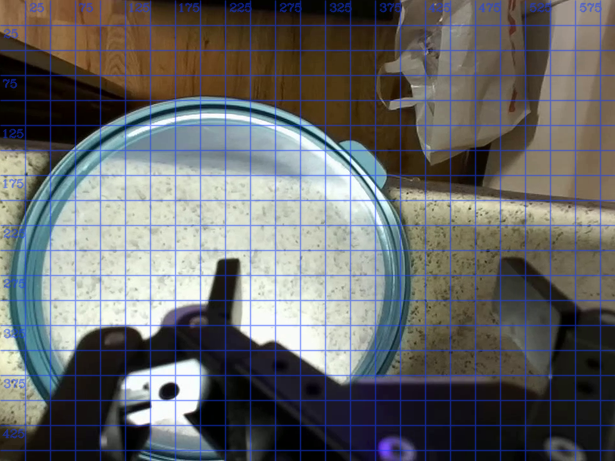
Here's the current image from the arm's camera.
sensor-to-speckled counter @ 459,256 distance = 39.5 cm
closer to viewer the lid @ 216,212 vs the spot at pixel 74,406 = the spot at pixel 74,406
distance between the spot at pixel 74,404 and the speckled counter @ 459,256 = 35.3 cm
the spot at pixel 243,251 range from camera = 36.4 cm
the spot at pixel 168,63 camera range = 110.9 cm
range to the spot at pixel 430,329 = 40.3 cm
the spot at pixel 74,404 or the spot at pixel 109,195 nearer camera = the spot at pixel 74,404
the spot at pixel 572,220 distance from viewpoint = 40.3 cm
